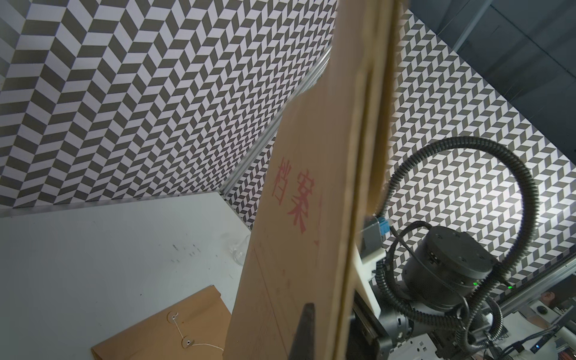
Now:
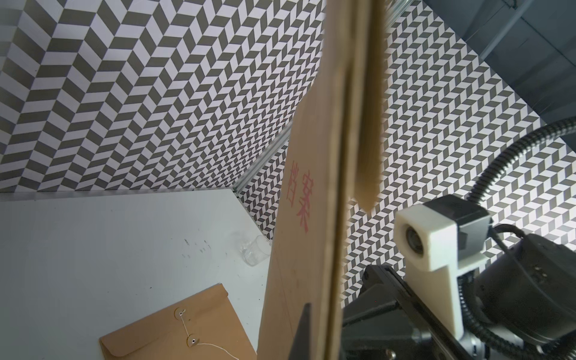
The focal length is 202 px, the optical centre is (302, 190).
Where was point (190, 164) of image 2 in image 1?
[172, 170]
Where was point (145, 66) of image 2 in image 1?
[117, 73]
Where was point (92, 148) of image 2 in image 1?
[68, 160]
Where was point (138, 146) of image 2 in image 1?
[116, 155]
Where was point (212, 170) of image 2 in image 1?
[196, 174]
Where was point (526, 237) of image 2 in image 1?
moved
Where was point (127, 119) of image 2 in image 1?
[103, 128]
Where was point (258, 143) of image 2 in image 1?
[241, 144]
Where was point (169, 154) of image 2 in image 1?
[149, 161]
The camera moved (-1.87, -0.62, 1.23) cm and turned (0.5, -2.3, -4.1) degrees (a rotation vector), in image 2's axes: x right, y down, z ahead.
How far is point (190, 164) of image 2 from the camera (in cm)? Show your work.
In image 1: (172, 170)
Lens distortion: small
Corrected for the turn = (172, 170) rotated by (-0.5, 2.3, 4.1) degrees = (185, 164)
Disparity in x = 185 - 190 = -5 px, too small to triangulate
Estimated depth ≈ 59.8 cm
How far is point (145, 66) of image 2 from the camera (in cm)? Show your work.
In image 1: (117, 73)
Lens distortion: small, but non-square pixels can throw off triangulation
Estimated depth ≈ 34.9 cm
